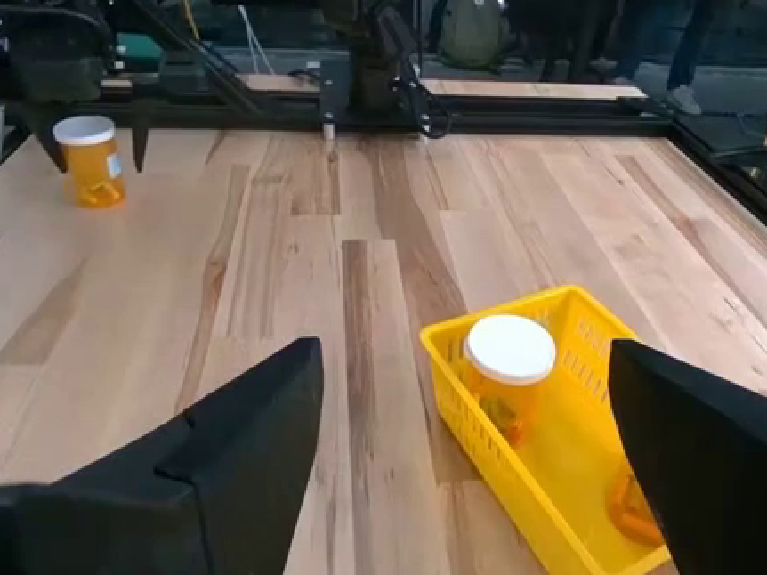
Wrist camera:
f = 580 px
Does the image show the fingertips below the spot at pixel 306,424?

no

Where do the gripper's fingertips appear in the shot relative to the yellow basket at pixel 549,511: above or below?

above

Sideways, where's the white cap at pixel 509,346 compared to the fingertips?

0.035 metres to the right

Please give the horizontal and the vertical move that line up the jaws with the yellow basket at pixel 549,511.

0.043 metres to the right; 0.124 metres down

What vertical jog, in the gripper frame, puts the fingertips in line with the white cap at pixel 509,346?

0.086 metres down

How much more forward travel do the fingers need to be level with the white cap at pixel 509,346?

0.163 metres

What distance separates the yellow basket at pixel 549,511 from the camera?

0.237 metres

